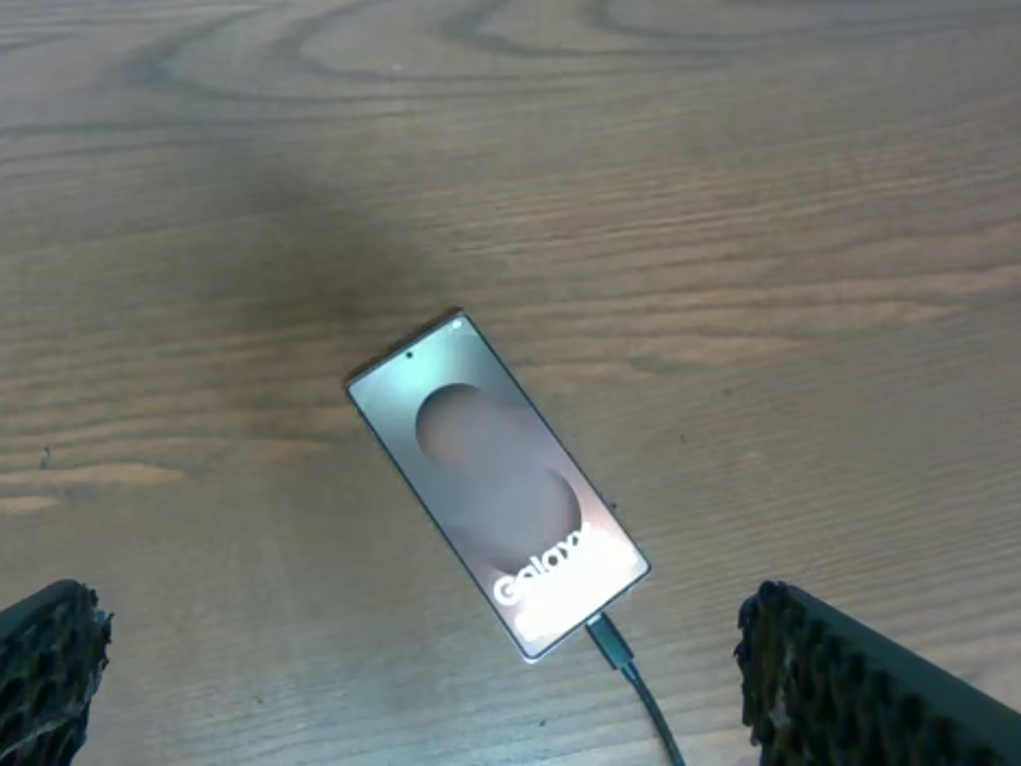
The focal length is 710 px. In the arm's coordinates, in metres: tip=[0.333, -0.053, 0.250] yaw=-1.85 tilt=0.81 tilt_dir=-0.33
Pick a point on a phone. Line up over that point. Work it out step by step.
Phone: pixel (545, 549)
Going straight down, the gripper lands at: (389, 628)
Error right in the picture ≈ 0.075 m
Error up in the picture ≈ 0.037 m
Picture right, in the arm's axes = (cos(yaw), sin(yaw)) = (cos(-1.85), sin(-1.85)) = (-0.276, -0.961)
Picture up, in the arm's axes = (-sin(yaw), cos(yaw)) = (0.961, -0.276)
Move = error right · picture right + error up · picture up = 0.075 · (-0.276, -0.961) + 0.037 · (0.961, -0.276) = (0.015, -0.082) m
New position = tip + move = (0.333, -0.053) + (0.015, -0.082) = (0.348, -0.135) m
Length of the move = √(0.015² + (-0.082)²) = 0.083 m
Lined up already (within 0.02 m)? 0.083 ≥ 0.02, so no
